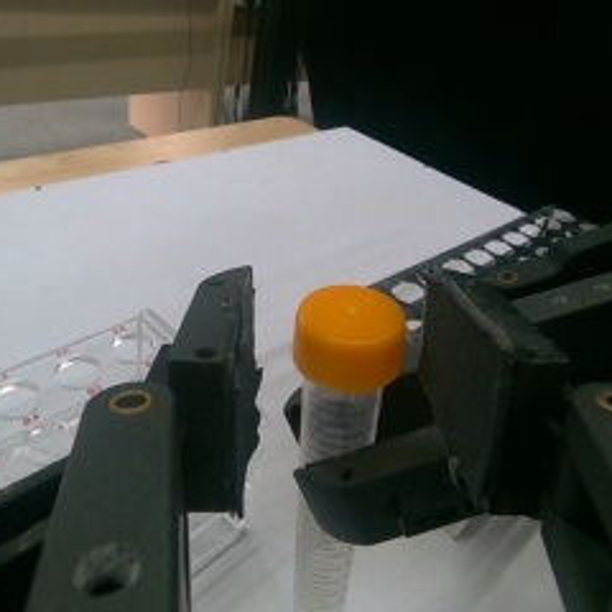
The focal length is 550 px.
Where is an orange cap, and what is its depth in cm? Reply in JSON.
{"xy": [348, 322], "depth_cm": 10.0}
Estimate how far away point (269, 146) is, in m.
0.607
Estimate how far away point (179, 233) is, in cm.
43.1
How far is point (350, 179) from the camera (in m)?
0.570
